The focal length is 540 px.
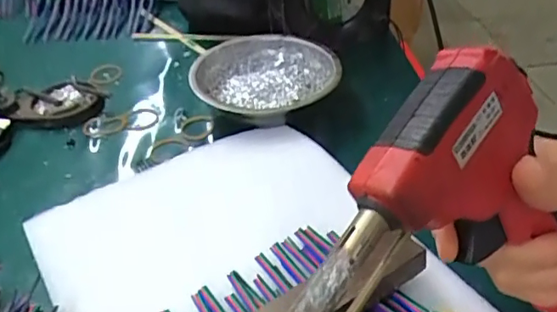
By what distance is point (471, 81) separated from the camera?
0.213 meters

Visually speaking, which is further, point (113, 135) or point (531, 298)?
point (113, 135)

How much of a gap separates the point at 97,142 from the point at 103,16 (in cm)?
34.6

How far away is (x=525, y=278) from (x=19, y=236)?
1.048 feet

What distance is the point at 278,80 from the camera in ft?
1.551

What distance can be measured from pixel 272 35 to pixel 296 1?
44mm

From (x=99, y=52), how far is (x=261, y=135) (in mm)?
301

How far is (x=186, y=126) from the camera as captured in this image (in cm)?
47.2

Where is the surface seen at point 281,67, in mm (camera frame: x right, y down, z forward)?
(3, -82, 495)

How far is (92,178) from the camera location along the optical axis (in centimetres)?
43.1

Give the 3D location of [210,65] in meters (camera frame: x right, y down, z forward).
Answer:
(-0.061, -0.081, 0.483)

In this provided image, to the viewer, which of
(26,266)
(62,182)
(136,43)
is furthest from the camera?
(136,43)

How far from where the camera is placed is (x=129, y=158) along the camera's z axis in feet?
1.455

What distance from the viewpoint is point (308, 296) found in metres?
0.193

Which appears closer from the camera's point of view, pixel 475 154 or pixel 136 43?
pixel 475 154

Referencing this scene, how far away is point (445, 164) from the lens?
0.207m

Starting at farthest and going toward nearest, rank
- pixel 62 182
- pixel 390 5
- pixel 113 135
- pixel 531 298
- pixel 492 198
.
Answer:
pixel 390 5 > pixel 113 135 > pixel 62 182 > pixel 531 298 > pixel 492 198

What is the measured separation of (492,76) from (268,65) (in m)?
0.304

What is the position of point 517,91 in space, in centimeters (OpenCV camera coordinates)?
(10.1, -2.7, 22.7)

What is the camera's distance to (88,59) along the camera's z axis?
2.171ft

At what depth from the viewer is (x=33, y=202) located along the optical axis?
40.5cm

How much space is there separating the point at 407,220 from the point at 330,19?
0.359 m
